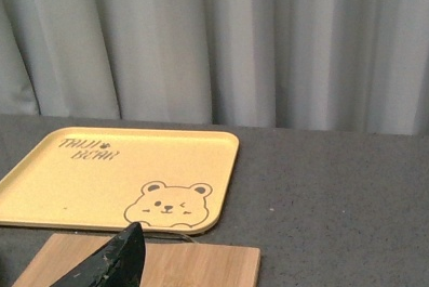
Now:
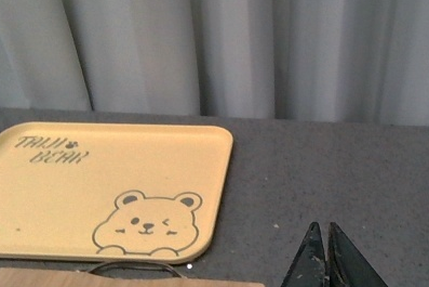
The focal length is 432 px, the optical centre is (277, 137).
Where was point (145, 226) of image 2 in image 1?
[166, 208]
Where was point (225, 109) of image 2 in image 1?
[233, 118]
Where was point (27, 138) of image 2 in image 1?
[68, 139]
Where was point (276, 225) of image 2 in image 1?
[271, 209]
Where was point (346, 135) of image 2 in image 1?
[335, 141]
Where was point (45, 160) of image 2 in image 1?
[84, 157]
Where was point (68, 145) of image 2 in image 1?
[102, 146]
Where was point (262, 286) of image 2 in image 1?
[257, 250]
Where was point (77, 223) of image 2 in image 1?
[111, 204]
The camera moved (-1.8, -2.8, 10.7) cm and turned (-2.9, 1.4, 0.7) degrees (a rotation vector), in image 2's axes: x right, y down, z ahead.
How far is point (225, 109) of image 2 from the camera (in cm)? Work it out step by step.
Match in image 1: (233, 118)
Lens distortion: small
With the camera's turn undone = (233, 118) rotated by (2.9, -1.4, -0.7) degrees = (222, 97)
Parallax in y = 97 - 109 = -12 px
Pixels from centre = 97 - 137 = -40 px
Depth = (focal length * move down - pixels from centre * move ahead) / parallax = (432 * (-2.8) - (-40) * 10.7) / (-12) = (-1209.6 - (-428)) / (-12) = -781.6 / (-12) = 65.1 cm
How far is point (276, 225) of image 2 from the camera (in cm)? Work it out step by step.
Match in image 1: (271, 209)
Lens distortion: small
With the camera's turn undone = (271, 209) rotated by (2.9, -1.4, -0.7) degrees = (261, 187)
Parallax in y = 187 - 225 = -38 px
Pixels from centre = 187 - 137 = 50 px
Depth = (focal length * move down - pixels from centre * move ahead) / parallax = (432 * (-2.8) - 50 * 10.7) / (-38) = (-1209.6 - 535) / (-38) = -1744.6 / (-38) = 45.9 cm
